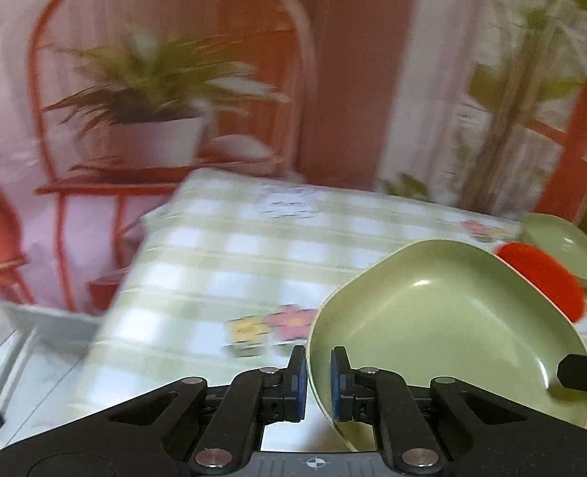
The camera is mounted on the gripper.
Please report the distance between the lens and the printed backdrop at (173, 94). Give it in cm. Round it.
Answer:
41 cm
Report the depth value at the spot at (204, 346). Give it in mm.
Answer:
246 mm
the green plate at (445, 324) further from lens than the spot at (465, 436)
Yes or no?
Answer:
yes
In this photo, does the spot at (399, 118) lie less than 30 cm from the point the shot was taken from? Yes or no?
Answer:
no
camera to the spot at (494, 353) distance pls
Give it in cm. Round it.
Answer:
16 cm
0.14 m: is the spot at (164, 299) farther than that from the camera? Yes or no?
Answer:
yes
